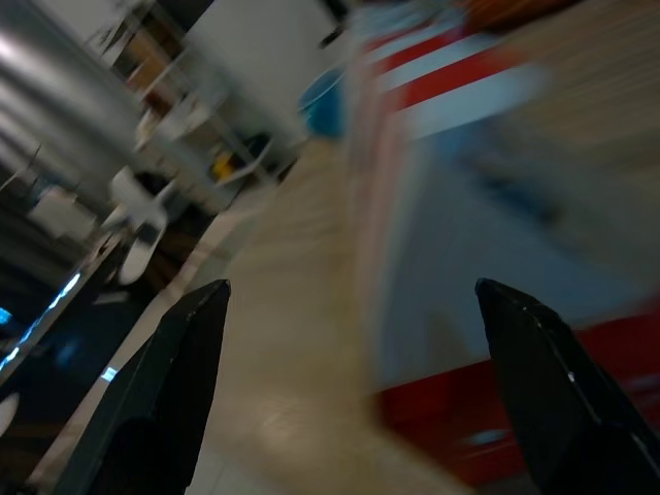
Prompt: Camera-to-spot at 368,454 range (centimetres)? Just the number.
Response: 21.4

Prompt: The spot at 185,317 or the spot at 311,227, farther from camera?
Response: spot at 311,227

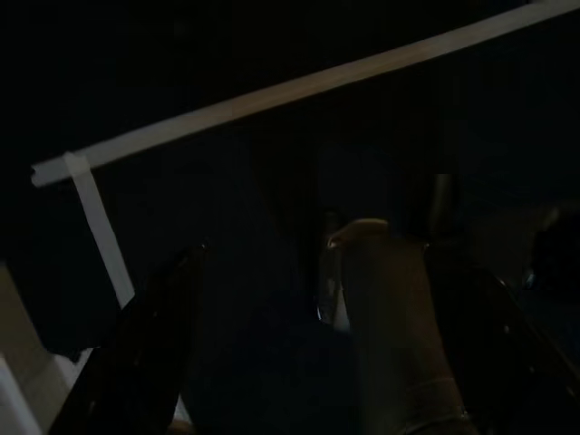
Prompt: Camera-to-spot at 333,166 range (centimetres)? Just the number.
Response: 63.4

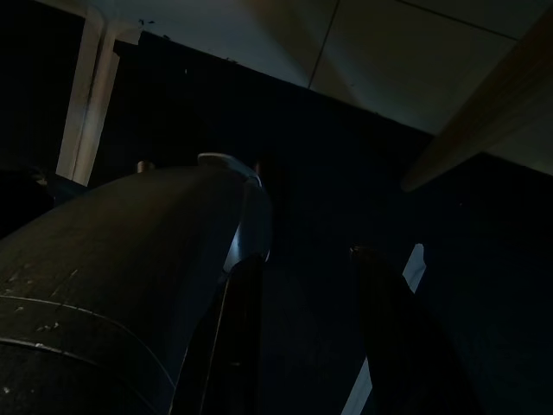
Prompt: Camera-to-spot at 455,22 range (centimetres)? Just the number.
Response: 57.4

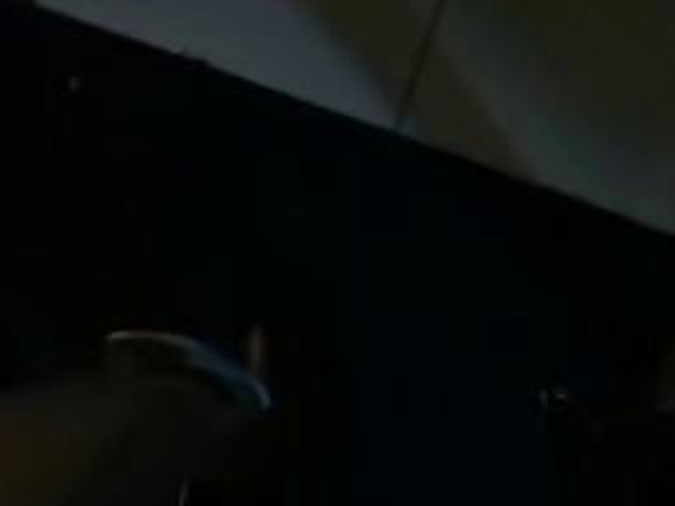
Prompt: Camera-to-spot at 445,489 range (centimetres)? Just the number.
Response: 63.9

